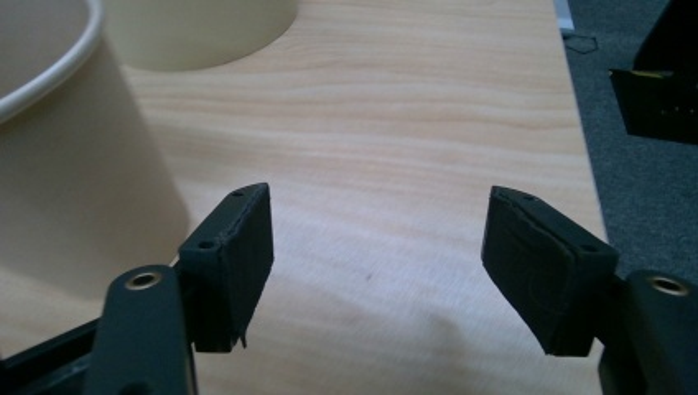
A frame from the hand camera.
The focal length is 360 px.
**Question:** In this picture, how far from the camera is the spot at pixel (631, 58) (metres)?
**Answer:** 1.303 m

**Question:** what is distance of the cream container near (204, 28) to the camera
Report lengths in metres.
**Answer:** 0.193 m

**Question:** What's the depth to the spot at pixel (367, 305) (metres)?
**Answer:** 0.125 m

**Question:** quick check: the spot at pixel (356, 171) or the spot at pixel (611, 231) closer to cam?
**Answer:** the spot at pixel (356, 171)

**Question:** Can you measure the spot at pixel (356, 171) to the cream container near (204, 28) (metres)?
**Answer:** 0.119 m

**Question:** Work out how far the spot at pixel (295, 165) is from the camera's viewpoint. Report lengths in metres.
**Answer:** 0.164 m

